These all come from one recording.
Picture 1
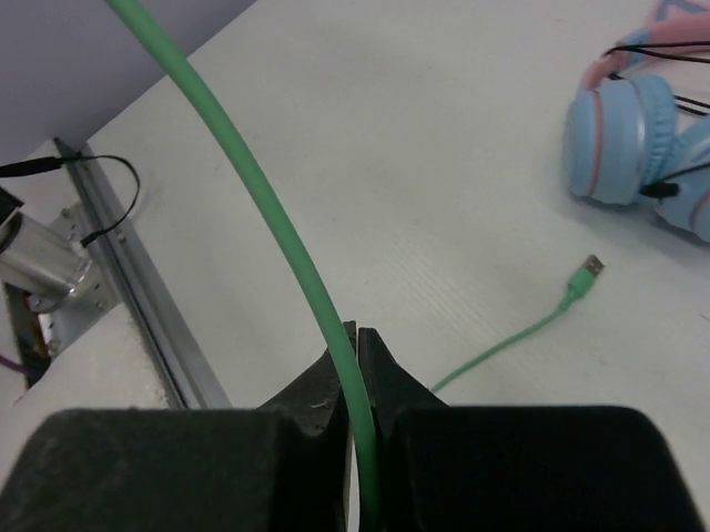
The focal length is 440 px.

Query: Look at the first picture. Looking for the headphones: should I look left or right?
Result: right
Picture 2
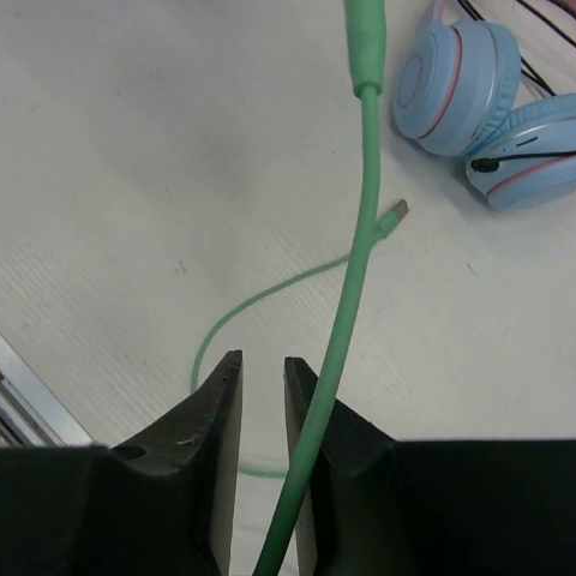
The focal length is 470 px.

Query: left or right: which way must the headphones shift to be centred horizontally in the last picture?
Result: left
